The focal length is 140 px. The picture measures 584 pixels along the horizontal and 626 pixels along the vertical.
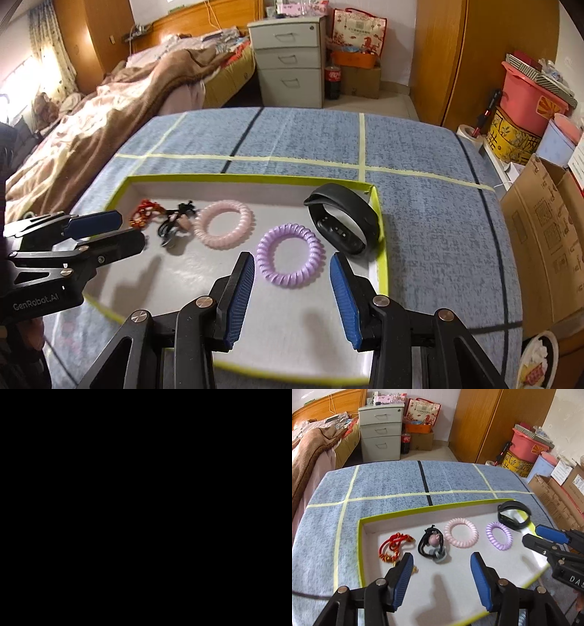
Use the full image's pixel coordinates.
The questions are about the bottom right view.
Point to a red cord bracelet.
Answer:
(394,546)

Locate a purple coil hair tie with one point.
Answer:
(498, 536)

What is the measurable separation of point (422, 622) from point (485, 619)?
78 millimetres

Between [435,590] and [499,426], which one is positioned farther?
[499,426]

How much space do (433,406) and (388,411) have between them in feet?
1.789

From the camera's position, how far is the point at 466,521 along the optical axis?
0.216 meters

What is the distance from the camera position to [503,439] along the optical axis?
2.998 feet

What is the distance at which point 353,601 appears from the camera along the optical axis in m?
0.056

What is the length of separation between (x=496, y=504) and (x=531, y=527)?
8.2 centimetres

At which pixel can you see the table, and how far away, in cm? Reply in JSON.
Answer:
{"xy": [389, 482], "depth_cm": 26.0}

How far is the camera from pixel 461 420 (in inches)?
48.55

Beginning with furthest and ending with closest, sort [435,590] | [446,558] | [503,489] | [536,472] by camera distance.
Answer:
[536,472] > [503,489] > [446,558] > [435,590]

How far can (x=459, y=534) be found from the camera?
20.4 centimetres

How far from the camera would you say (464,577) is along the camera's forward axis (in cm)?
15.8

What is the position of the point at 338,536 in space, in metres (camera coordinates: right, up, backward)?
(-0.150, -0.040, -0.162)

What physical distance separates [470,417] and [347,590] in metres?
1.374

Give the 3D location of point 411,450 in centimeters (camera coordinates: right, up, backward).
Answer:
(-31.1, 66.6, -146.9)

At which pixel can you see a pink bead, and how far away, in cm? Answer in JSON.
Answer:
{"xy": [433, 538], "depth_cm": 17.5}

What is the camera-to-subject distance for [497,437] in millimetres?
907

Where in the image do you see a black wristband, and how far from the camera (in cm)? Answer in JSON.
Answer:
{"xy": [514, 515], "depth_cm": 24.9}

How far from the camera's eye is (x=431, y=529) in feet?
0.607

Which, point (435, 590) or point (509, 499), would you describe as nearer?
point (435, 590)

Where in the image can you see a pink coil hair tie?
[460, 530]
